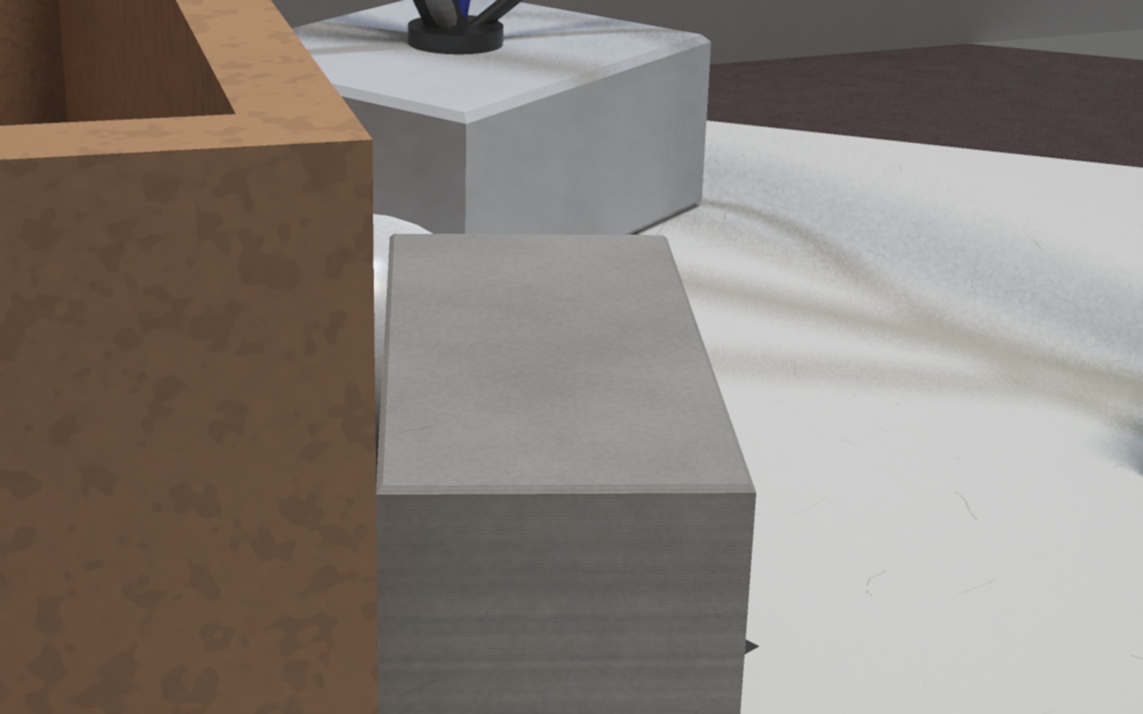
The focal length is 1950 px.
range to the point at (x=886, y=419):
17 inches.
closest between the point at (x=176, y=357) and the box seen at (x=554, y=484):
The point at (x=176, y=357).
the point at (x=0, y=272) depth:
7 inches.
